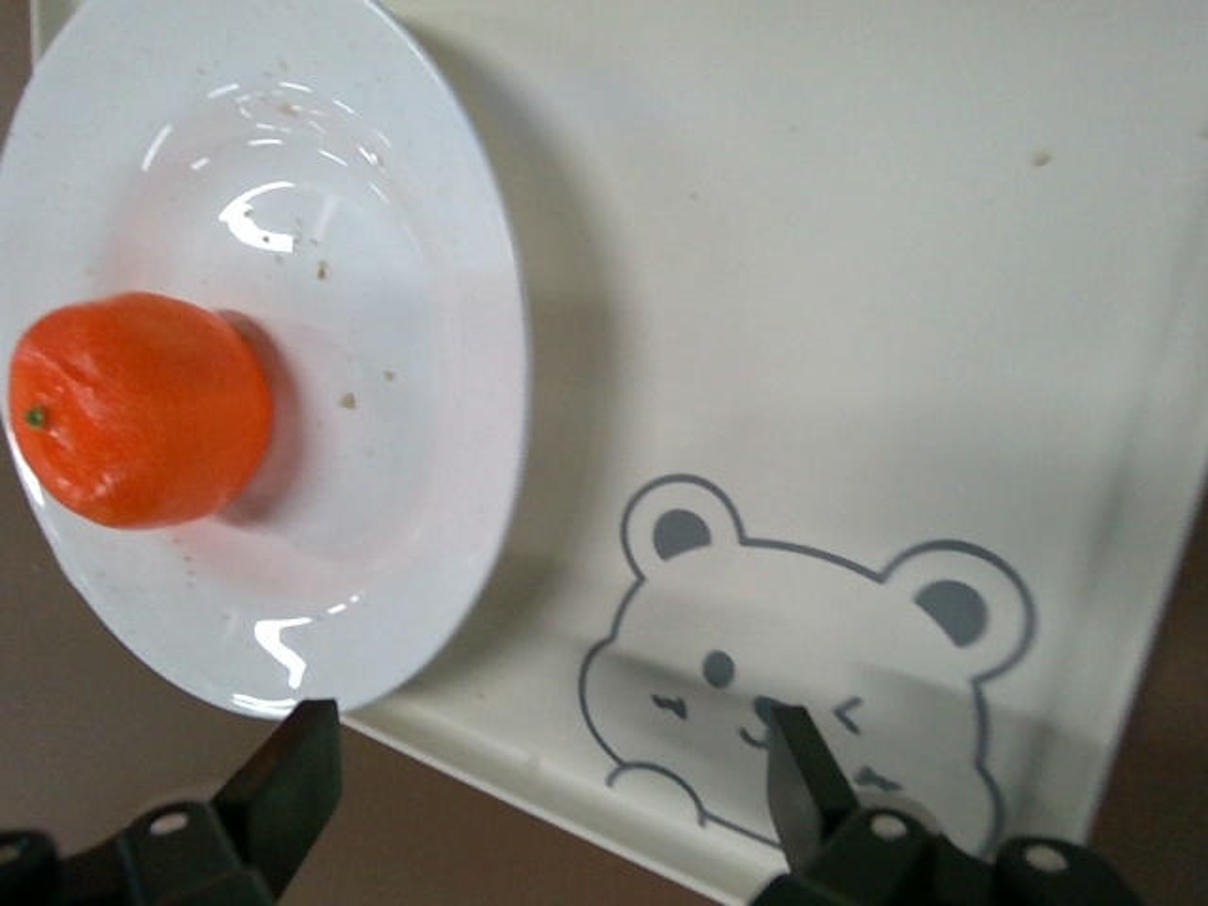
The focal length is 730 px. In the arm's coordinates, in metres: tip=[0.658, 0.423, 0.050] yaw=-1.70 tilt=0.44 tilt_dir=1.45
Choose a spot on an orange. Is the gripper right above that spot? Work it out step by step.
Orange: at (140, 404)
Spot straight below the gripper: (644, 644)
Gap right in the picture ≈ -0.129 m
Gap up in the picture ≈ 0.070 m
Picture right, in the arm's axes = (cos(yaw), sin(yaw)) = (cos(-1.70), sin(-1.70)) = (-0.129, -0.992)
Picture up, in the arm's axes = (-sin(yaw), cos(yaw)) = (0.992, -0.129)
Move = gap right · picture right + gap up · picture up = -0.129 · (-0.129, -0.992) + 0.070 · (0.992, -0.129) = (0.086, 0.119) m
New position = tip + move = (0.658, 0.423) + (0.086, 0.119) = (0.744, 0.542) m
Length of the move = √(0.086² + 0.119²) = 0.147 m
Lined up (within 0.02 m)? 0.147 ≥ 0.02, so no
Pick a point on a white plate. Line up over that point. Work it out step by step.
White plate: at (270, 161)
Spot straight below the gripper: (644, 644)
Gap right in the picture ≈ -0.119 m
Gap up in the picture ≈ 0.144 m
Picture right, in the arm's axes = (cos(yaw), sin(yaw)) = (cos(-1.70), sin(-1.70)) = (-0.129, -0.992)
Picture up, in the arm's axes = (-sin(yaw), cos(yaw)) = (0.992, -0.129)
Move = gap right · picture right + gap up · picture up = -0.119 · (-0.129, -0.992) + 0.144 · (0.992, -0.129) = (0.158, 0.099) m
New position = tip + move = (0.658, 0.423) + (0.158, 0.099) = (0.816, 0.522) m
Length of the move = √(0.158² + 0.099²) = 0.186 m
Lined up already (within 0.02 m)? 0.186 ≥ 0.02, so no
